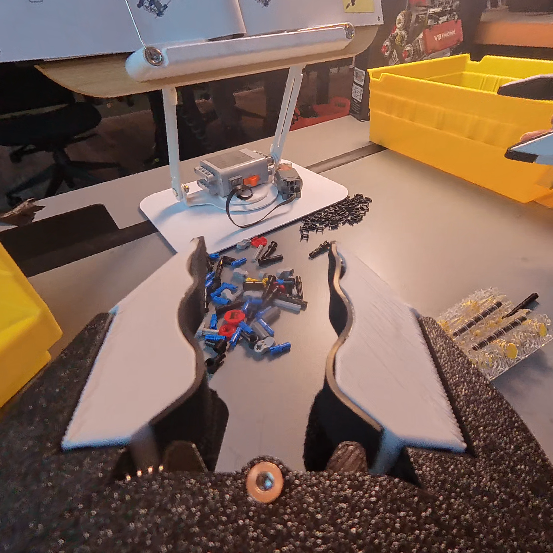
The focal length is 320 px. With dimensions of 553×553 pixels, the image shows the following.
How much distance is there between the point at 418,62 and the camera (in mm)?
523

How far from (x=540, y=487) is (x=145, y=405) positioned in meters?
0.074

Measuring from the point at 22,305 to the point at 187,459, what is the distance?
197 millimetres

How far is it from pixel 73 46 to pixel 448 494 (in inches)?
11.39

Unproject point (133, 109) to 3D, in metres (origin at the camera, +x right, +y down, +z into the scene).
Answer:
(-1.601, -1.849, 3.538)

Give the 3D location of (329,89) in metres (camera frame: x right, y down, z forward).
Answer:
(0.344, -1.240, 2.150)

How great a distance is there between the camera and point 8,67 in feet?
5.227

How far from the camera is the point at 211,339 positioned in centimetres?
23.3

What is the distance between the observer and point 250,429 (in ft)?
0.617

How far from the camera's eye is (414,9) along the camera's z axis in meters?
0.530

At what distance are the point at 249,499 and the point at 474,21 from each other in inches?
30.25

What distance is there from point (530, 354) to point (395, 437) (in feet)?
0.653

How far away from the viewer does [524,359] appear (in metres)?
0.219

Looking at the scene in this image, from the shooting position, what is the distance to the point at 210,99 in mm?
2139

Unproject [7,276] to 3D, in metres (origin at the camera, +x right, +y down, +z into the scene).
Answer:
(-0.155, 0.000, 0.182)

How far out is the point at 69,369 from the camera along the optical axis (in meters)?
0.075

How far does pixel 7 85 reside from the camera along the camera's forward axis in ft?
5.325
